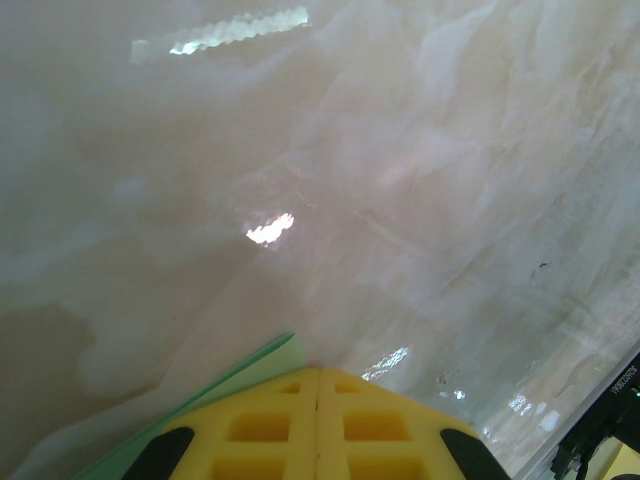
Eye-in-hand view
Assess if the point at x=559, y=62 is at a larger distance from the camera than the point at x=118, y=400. Yes
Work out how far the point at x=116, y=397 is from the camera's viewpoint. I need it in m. 0.064 m
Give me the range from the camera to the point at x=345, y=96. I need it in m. 0.066 m
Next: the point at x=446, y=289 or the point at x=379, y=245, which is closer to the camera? The point at x=379, y=245
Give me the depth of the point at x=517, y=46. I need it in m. 0.086 m
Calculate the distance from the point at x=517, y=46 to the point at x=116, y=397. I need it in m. 0.106 m
